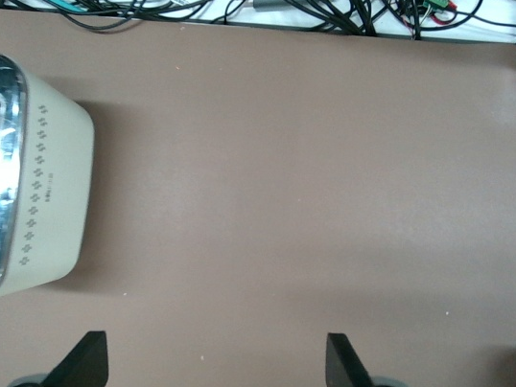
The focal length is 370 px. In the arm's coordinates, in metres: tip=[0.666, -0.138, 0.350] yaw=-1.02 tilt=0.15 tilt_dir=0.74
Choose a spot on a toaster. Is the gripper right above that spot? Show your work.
Toaster: at (13, 143)
Spot straight below the gripper: (241, 275)
Offset right in the picture ≈ -0.208 m
Offset up in the picture ≈ 0.147 m
Picture right, in the arm's axes = (cos(yaw), sin(yaw)) = (cos(-1.02), sin(-1.02)) = (0.523, -0.852)
Picture up, in the arm's axes = (-sin(yaw), cos(yaw)) = (0.852, 0.523)
Move = offset right · picture right + offset up · picture up = -0.208 · (0.523, -0.852) + 0.147 · (0.852, 0.523) = (0.016, 0.254) m
New position = tip + move = (0.666, -0.138) + (0.016, 0.254) = (0.682, 0.116) m
Distance to move = √(0.016² + 0.254²) = 0.255 m
Lined up (within 0.02 m)? 0.255 ≥ 0.02, so no
